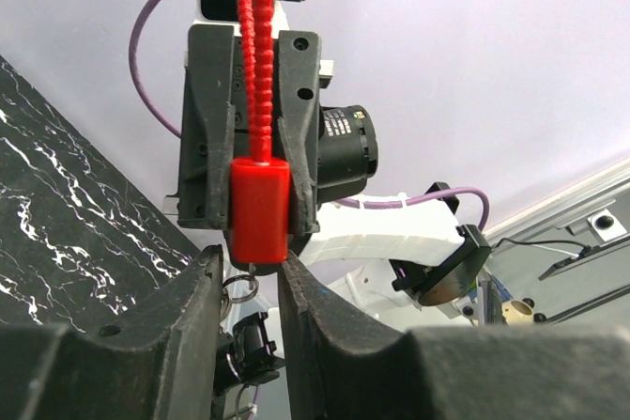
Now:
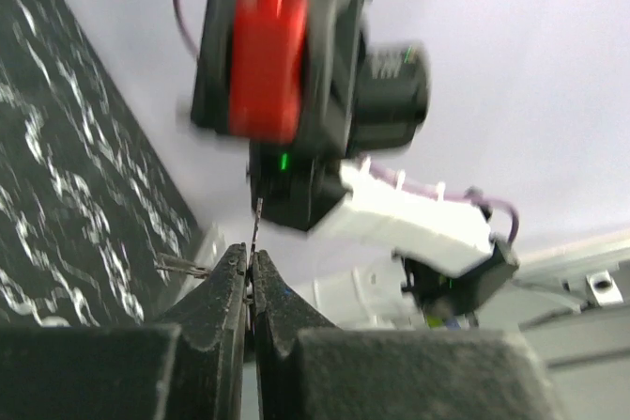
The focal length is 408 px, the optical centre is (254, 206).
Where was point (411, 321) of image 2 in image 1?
[411, 307]
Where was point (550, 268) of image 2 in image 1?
[549, 216]
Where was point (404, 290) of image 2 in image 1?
[395, 285]
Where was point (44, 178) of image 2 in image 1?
[45, 258]
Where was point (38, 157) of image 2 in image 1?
[35, 239]
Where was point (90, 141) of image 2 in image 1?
[80, 208]
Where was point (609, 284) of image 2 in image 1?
[609, 218]
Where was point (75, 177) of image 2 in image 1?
[74, 248]
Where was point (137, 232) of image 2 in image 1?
[143, 279]
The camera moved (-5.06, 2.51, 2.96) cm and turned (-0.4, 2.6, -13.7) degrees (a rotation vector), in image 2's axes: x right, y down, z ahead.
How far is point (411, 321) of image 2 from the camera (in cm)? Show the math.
Match in image 1: (411, 307)
Lens distortion: small
Corrected for the turn = (411, 307) rotated by (0.4, -2.6, 13.7) degrees = (363, 334)
Disparity in x = 363 − 411 = -48 px
Pixels from centre = 363 − 254 = 109 px
Depth = (focal length × move right − pixels from centre × move ahead) ÷ disparity = (408 × (-5.06) − 109 × 2.96) ÷ (-48) = (-2064.48 − 322.64) ÷ (-48) = -2387.12 ÷ (-48) = 49.7 cm
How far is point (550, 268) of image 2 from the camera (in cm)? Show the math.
Match in image 1: (549, 216)
Lens distortion: small
Corrected for the turn = (549, 216) rotated by (0.4, -2.6, 13.7) degrees = (512, 278)
Disparity in x = 512 − 550 = -38 px
Pixels from centre = 512 − 254 = 258 px
Depth = (focal length × move right − pixels from centre × move ahead) ÷ disparity = (408 × (-5.06) − 258 × 2.96) ÷ (-38) = (-2064.48 − 763.68) ÷ (-38) = -2828.16 ÷ (-38) = 74.4 cm
